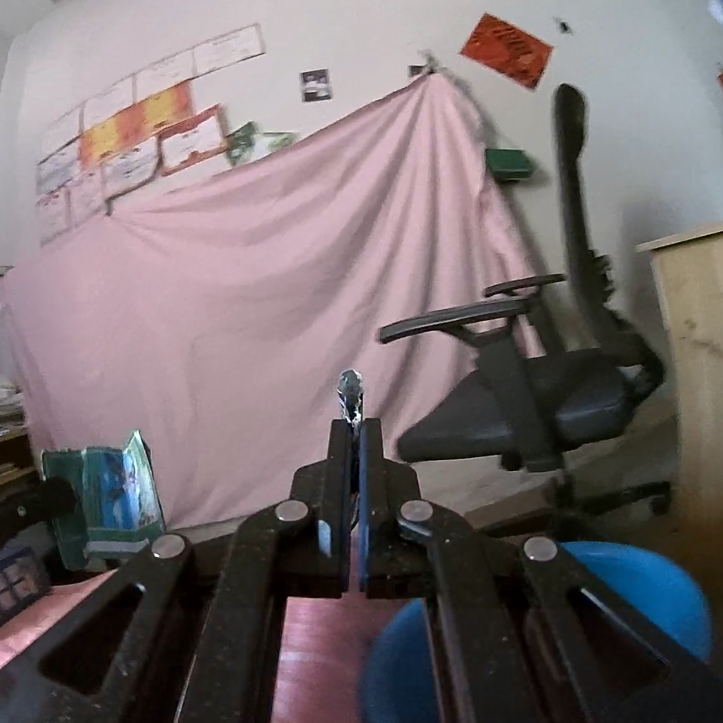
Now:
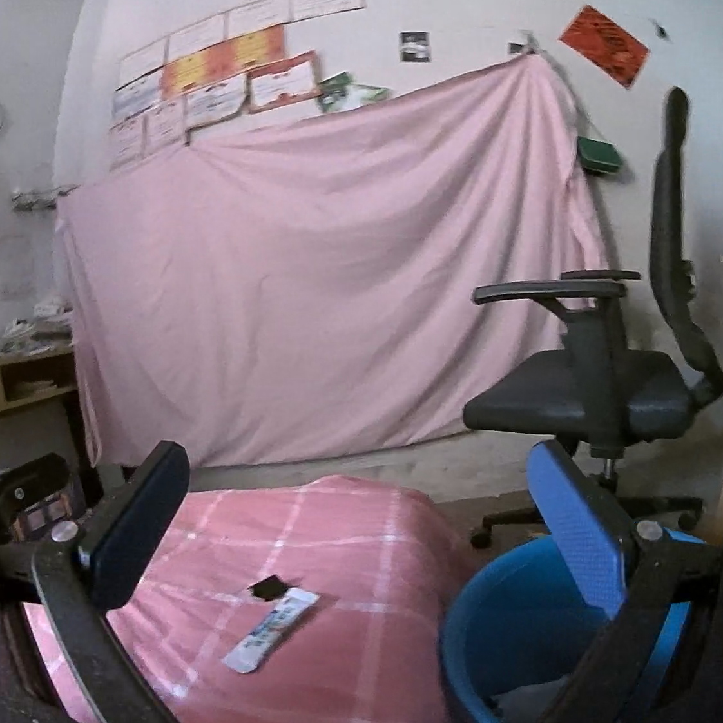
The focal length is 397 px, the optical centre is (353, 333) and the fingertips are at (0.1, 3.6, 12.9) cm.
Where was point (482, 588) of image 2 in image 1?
[408, 626]
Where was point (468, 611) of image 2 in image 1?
[393, 651]
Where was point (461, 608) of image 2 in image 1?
[384, 649]
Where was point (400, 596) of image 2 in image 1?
[317, 644]
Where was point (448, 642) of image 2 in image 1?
[369, 684]
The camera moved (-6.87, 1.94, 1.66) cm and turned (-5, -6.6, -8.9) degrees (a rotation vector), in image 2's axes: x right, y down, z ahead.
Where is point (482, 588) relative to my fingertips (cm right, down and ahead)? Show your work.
In image 1: (408, 626)
Lens distortion: too large to triangulate
Depth ≈ 27.7 cm
Right of the camera ≈ 11.1 cm
Down from the camera ≈ 22.1 cm
Offset = (right, down, depth) - fingertips = (11.1, 22.1, 27.7) - (0.1, 3.6, 12.9) = (11.0, 18.5, 14.8) cm
Is that point where the fingertips would close? no
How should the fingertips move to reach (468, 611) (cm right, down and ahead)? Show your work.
In image 1: (393, 651)
Lens distortion: too large to triangulate
Depth ≈ 25.2 cm
Right of the camera ≈ 9.3 cm
Down from the camera ≈ 22.5 cm
Offset = (right, down, depth) - fingertips = (9.3, 22.5, 25.2) - (0.1, 3.6, 12.9) = (9.2, 18.9, 12.3) cm
Is that point where the fingertips would close? no
